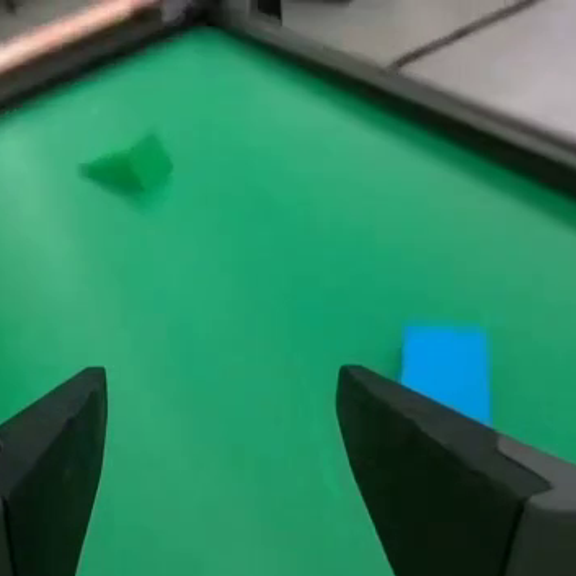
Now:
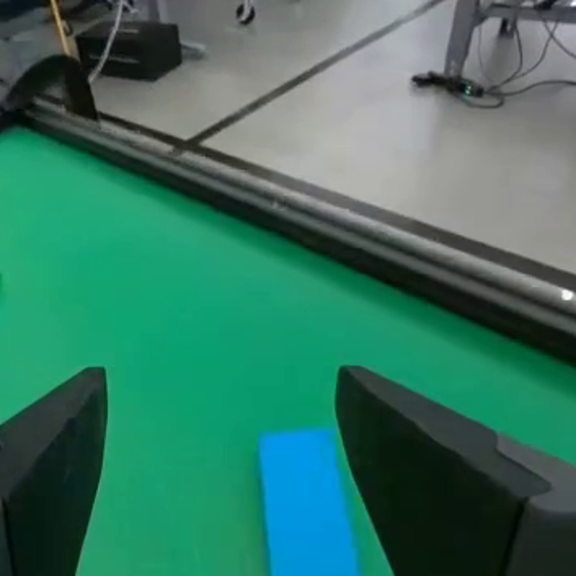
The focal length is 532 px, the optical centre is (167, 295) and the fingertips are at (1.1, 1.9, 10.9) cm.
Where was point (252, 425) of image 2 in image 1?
[402, 321]
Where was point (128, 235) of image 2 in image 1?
[300, 137]
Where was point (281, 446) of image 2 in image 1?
[427, 343]
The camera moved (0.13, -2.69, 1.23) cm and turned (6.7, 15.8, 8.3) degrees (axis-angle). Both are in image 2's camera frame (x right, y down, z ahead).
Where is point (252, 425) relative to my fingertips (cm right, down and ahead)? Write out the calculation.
Match in image 1: (402, 321)
Lens distortion: small
Without the rotation = (402, 321) rotated by (-6.7, -15.8, -8.3) degrees = (249, 358)
Parallax in y = 358 - 425 = -67 px
Pixels from centre = 358 - 295 = 63 px
Depth = (focal length * move down - pixels from centre * move ahead) / parallax = (532 * (-2.69) - 63 * 1.23) / (-67) = (-1431.08 - 77.49) / (-67) = -1508.57 / (-67) = 22.5 cm
Right of the camera = (x - centre x) * depth / focal length = (252 - 167) * 22.5 / 532 = 3.6 cm
Down from the camera = (y - centre y) * depth / focal length = (425 - 295) * 22.5 / 532 = 5.5 cm
From the fingertips = (right, down, depth) - fingertips = (3.6, 5.5, 22.5) - (1.1, 1.9, 10.9) = (2.5, 3.6, 11.6) cm
Between the fingers? no
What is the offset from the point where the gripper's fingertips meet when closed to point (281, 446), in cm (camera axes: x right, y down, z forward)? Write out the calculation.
Match in image 1: (427, 343)
Lens distortion: small
Without the rotation = (427, 343) rotated by (-6.7, -15.8, -8.3) degrees = (274, 374)
Parallax in y = 374 - 446 = -72 px
Pixels from centre = 374 - 295 = 79 px
Depth = (focal length * move down - pixels from centre * move ahead) / parallax = (532 * (-2.69) - 79 * 1.23) / (-72) = (-1431.08 - 97.17) / (-72) = -1528.25 / (-72) = 21.2 cm
Right of the camera = (x - centre x) * depth / focal length = (281 - 167) * 21.2 / 532 = 4.5 cm
Down from the camera = (y - centre y) * depth / focal length = (446 - 295) * 21.2 / 532 = 6.0 cm
From the fingertips = (right, down, depth) - fingertips = (4.5, 6.0, 21.2) - (1.1, 1.9, 10.9) = (3.4, 4.1, 10.3) cm
Between the fingers? no
